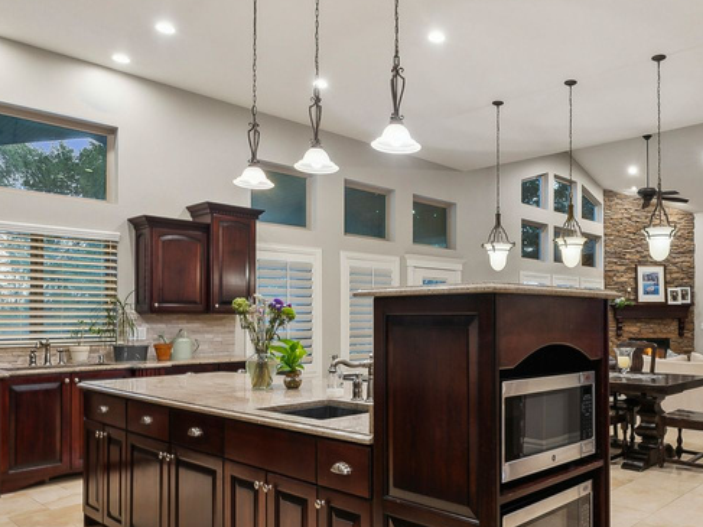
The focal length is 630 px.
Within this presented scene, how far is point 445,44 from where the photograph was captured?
561 cm

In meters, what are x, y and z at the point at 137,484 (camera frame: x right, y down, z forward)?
(-1.07, 1.17, 3.47)

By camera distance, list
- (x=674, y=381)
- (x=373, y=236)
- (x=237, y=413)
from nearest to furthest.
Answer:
(x=237, y=413) < (x=674, y=381) < (x=373, y=236)

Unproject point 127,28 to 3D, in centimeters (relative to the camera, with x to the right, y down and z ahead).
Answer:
(-172, -187, 579)

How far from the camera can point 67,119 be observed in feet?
21.5

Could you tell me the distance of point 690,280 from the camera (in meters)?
12.1

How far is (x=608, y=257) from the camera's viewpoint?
12828mm

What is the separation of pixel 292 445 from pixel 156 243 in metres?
4.36

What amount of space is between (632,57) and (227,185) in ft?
14.4

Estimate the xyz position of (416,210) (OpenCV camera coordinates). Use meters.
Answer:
(1.03, -0.75, 9.29)

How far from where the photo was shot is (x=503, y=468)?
67.7 inches

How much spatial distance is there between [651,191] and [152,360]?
570 cm

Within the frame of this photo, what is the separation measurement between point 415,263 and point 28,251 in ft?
14.9

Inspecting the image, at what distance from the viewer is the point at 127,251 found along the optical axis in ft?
21.8

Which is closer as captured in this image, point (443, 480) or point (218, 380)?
point (443, 480)

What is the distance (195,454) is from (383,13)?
3.66 meters

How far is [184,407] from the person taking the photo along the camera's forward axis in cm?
303

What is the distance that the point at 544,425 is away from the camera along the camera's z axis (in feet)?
6.20

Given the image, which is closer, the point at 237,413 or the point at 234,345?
the point at 237,413

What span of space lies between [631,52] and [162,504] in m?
5.11

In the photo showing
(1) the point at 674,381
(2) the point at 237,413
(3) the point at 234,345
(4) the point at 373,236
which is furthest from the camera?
(4) the point at 373,236

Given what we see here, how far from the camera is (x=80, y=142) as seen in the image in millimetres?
6681

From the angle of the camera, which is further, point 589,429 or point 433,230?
point 433,230
